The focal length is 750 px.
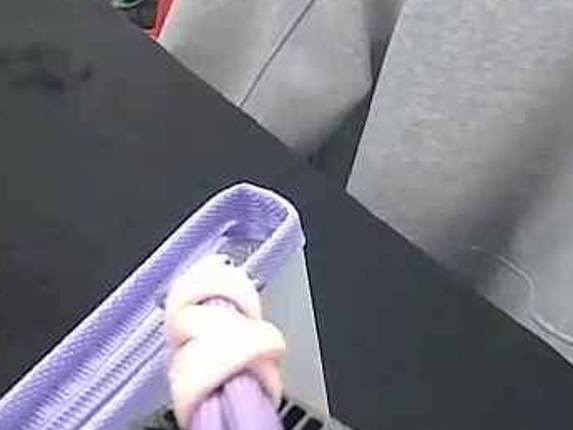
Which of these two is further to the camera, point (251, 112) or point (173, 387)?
point (251, 112)

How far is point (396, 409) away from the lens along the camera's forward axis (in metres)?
0.41

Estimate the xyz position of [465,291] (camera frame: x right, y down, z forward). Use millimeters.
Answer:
(118, 50, 493)

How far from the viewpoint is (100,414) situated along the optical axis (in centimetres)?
16.1

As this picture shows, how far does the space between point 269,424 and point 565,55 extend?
21.33 inches

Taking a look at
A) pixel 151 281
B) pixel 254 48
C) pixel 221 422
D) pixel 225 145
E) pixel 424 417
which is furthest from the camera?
pixel 254 48

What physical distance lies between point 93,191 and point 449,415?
0.876 ft

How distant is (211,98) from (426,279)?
232mm

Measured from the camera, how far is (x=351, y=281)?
48.1 centimetres

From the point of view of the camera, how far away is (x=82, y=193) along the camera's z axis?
0.50m

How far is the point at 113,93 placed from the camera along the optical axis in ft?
1.92

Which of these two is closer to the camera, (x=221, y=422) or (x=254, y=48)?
(x=221, y=422)

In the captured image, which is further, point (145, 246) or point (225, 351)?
point (145, 246)

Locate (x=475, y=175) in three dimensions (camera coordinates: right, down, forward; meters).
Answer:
(0.163, -0.034, 0.653)

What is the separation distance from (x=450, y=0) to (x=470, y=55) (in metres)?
0.04

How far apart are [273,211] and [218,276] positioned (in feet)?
0.10

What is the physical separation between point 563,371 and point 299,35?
0.40 m

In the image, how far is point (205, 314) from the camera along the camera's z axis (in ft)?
0.43

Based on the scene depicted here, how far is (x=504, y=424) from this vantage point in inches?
16.50

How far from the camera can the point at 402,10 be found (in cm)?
64.1

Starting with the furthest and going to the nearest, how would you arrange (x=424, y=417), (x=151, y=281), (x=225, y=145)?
1. (x=225, y=145)
2. (x=424, y=417)
3. (x=151, y=281)

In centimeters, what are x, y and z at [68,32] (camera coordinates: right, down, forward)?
(-17.9, -15.0, 63.6)

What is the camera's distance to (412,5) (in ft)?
2.08
